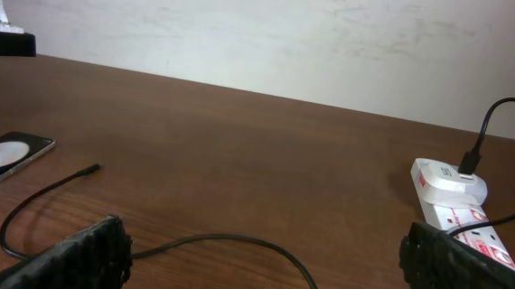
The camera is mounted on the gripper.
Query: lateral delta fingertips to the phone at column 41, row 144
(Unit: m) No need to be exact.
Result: left by 0.31 m
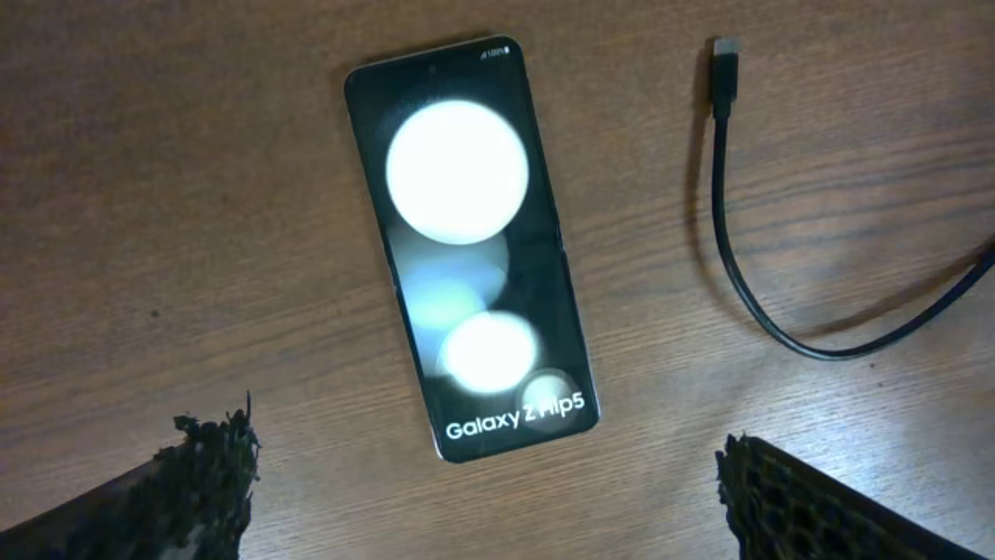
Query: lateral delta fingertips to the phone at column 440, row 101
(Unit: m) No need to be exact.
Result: left by 0.02 m
